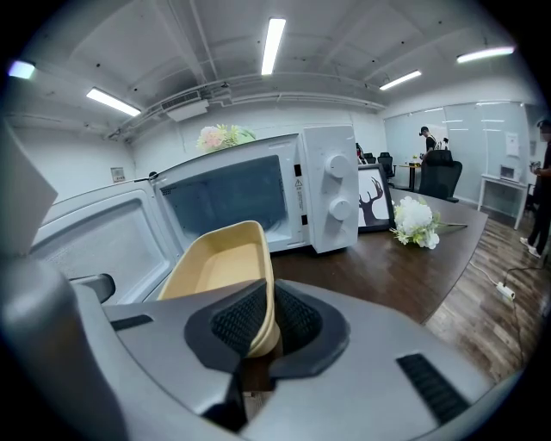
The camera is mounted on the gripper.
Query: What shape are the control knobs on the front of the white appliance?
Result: The knobs are round.
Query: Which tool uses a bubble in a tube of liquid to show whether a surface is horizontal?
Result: A spirit level
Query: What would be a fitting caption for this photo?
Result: Gripper holding a container by an open microwave
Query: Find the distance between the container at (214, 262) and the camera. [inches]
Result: Roughly 6.9 inches.
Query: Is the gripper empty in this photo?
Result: No, it's holding a container.
